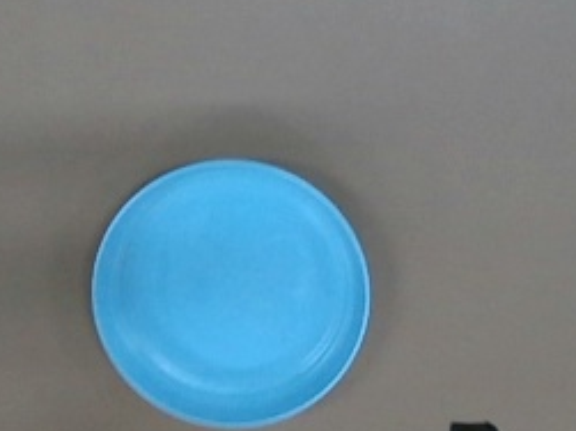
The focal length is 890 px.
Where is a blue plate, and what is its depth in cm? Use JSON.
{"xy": [232, 294], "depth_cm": 65.5}
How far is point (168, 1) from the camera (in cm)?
63.1
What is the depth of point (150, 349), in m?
0.659
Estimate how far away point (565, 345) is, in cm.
65.2
